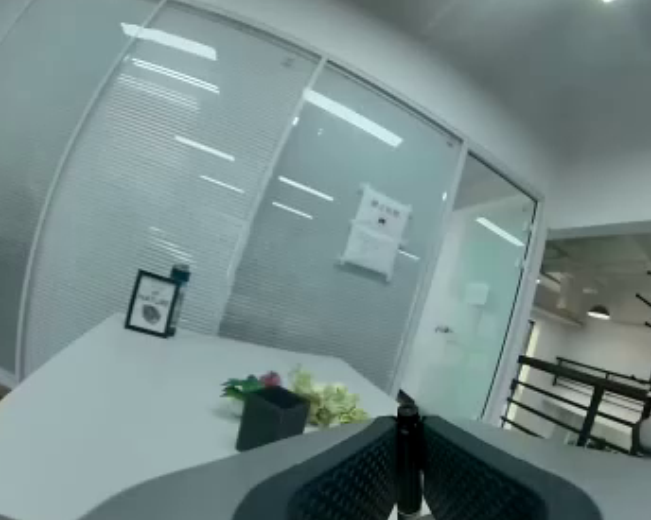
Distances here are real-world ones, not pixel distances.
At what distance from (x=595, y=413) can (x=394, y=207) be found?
77.16 inches

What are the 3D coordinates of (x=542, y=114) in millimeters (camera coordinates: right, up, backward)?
(1930, 1441, -2012)

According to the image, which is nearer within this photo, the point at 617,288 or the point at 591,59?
the point at 591,59

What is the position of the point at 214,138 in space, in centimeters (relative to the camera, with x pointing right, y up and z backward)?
(-60.9, 63.8, -150.7)

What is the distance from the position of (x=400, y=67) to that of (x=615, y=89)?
5.790ft

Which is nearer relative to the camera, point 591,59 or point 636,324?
point 591,59

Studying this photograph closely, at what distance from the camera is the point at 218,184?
150.3 centimetres

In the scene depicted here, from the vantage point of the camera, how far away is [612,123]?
1565mm

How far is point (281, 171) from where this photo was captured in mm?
1576

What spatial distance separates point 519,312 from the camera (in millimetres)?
1867

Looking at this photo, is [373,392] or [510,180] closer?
[373,392]

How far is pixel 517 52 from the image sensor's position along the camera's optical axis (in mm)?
1656

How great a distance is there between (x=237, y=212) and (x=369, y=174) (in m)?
0.78

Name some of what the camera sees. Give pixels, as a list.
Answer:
- marker (409, 502)

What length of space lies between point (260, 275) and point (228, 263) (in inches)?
6.79

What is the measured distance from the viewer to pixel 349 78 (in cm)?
167.2

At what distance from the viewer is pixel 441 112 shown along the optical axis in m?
1.81

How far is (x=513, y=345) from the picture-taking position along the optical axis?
5.997 feet
